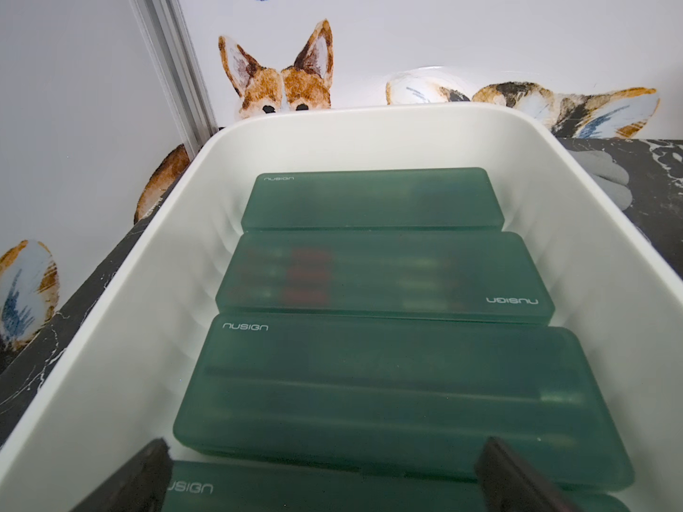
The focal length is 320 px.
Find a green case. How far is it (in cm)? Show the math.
Location: (419, 274)
Edges: (228, 266), (540, 278)
Size in the image = √((540 − 228)² + (278 − 266)²) = 312 px
Physical size ≈ 19.3 cm
Depth = focal length × physical size / size in the image = 320 × 19.3 / 312 = 19.8 cm
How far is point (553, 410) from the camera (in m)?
0.142
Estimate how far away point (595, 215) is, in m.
0.162
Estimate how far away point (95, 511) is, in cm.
7.0
